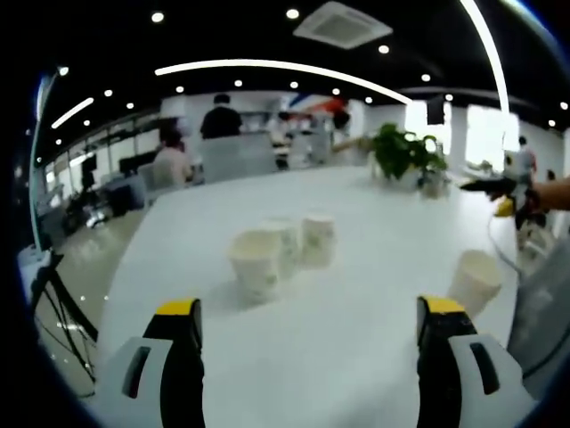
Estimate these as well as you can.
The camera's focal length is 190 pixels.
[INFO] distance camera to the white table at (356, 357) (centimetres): 16.3
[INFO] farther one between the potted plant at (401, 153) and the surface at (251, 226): potted plant at (401, 153)
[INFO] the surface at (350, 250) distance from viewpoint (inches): 14.3
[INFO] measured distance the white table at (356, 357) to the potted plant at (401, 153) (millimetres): 752
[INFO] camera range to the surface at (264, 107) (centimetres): 450.8
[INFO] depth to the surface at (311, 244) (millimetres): 307
